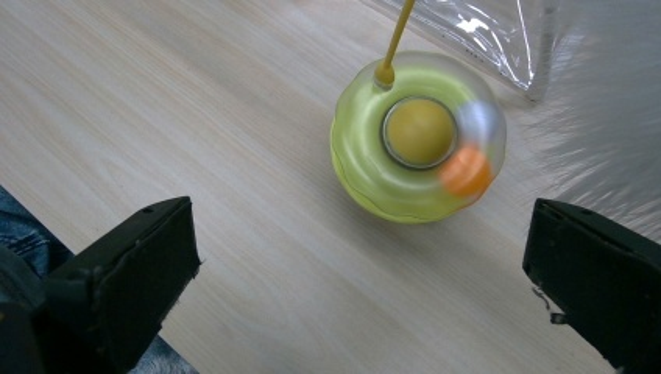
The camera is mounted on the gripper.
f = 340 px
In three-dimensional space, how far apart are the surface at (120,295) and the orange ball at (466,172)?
14.2 centimeters
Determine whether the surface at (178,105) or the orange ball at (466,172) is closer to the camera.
The orange ball at (466,172)
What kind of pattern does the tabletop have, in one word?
Woodgrain
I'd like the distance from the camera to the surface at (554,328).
19.5 centimeters
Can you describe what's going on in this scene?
A round green object with a yellow dome in the middle and a blurry orange spot rests on a light wood-look surface. Black gripper jaws reach in from the lower left and right, and clear plastic lies in the upper right. A bit of blue denim shows in the lower left corner.
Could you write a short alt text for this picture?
A round, pale green object with a yellow center sits on a light wooden surface between two black gripper jaws.
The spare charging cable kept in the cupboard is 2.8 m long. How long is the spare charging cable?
2.8 m
